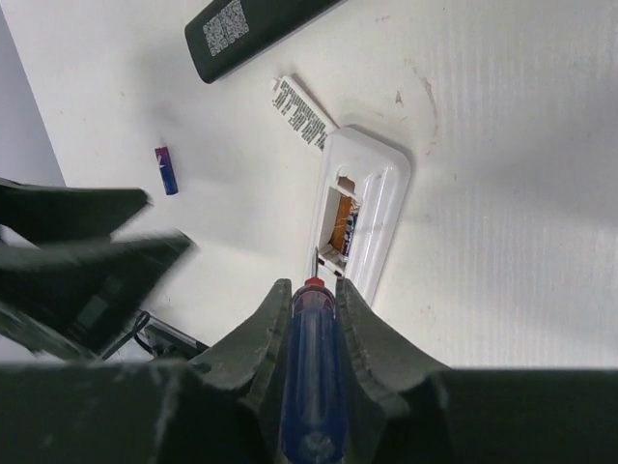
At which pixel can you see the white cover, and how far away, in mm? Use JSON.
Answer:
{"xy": [303, 113], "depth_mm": 243}

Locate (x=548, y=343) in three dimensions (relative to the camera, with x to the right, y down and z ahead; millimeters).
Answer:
(111, 52, 188)

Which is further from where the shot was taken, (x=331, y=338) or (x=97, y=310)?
(x=97, y=310)

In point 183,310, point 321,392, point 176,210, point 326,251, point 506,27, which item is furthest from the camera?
point 183,310

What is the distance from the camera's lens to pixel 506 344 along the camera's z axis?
204 mm

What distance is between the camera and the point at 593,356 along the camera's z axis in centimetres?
17.5

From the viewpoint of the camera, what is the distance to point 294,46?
0.771ft

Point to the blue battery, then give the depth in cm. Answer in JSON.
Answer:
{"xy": [165, 171], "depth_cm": 37.8}

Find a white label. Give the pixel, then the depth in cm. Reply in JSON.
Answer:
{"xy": [227, 23], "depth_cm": 24.6}

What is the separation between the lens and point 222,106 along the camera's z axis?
300 mm

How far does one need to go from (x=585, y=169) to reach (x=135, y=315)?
0.749ft

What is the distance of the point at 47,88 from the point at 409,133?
537 millimetres

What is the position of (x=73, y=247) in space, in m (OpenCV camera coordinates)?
(-0.115, 0.008, 0.205)

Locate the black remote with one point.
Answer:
[281, 13]

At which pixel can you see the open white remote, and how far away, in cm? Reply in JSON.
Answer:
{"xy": [384, 202], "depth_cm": 20.6}

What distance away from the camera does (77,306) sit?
0.213m

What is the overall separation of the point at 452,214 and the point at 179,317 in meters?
0.391

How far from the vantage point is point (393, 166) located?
0.197 m

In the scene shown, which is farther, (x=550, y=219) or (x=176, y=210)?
(x=176, y=210)

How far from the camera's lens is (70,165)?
59.3 cm

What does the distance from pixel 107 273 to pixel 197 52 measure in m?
0.152

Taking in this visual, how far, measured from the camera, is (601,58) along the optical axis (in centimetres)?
14.0
